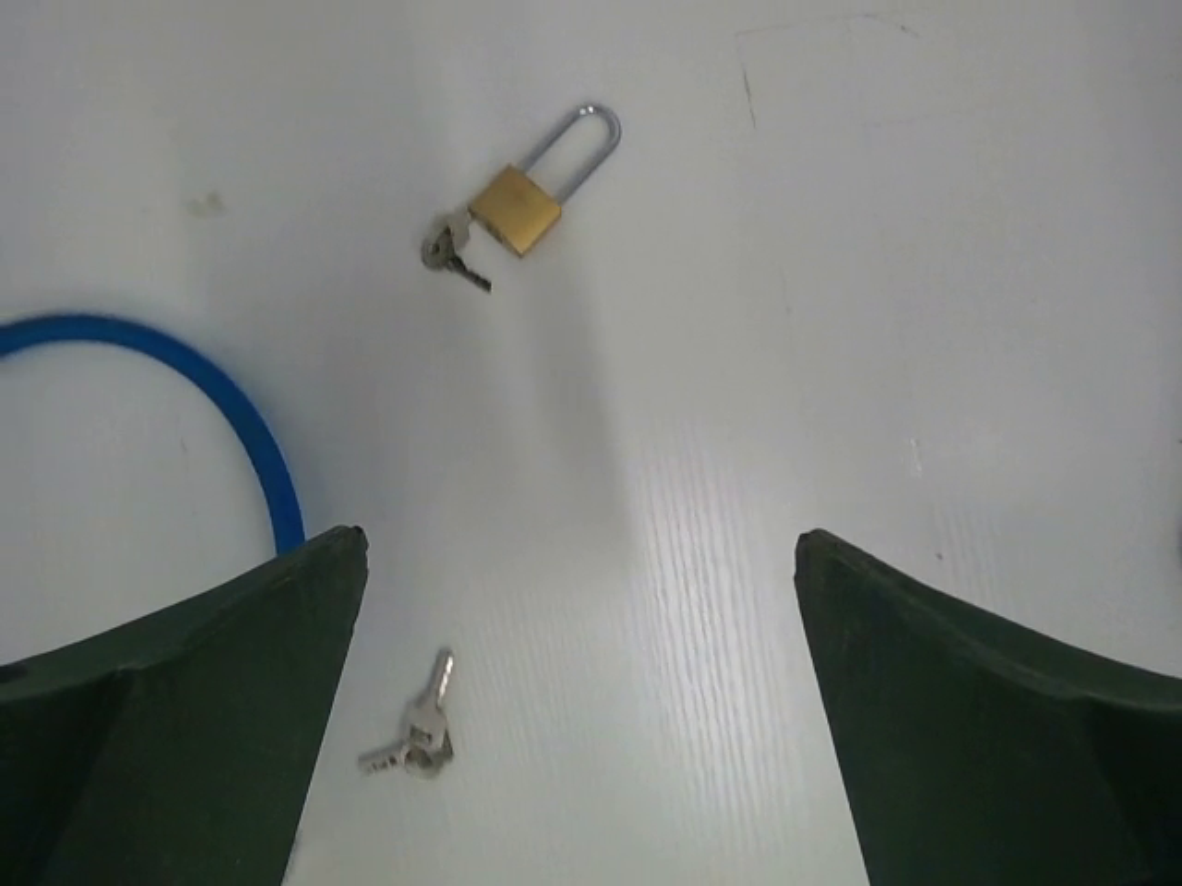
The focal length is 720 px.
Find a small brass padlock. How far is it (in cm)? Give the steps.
Position in the image: (510, 207)
Edge pixels: (530, 151), (572, 193)
Size in the image = √((572 − 530)² + (193 − 151)²) = 59 px
True size ≈ 2.5 cm
Depth = focal length × true size ÷ size in the image = 720 × 2.5 ÷ 59 = 30.5 cm
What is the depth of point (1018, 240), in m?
0.315
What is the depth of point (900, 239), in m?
0.313
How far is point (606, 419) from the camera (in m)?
0.308
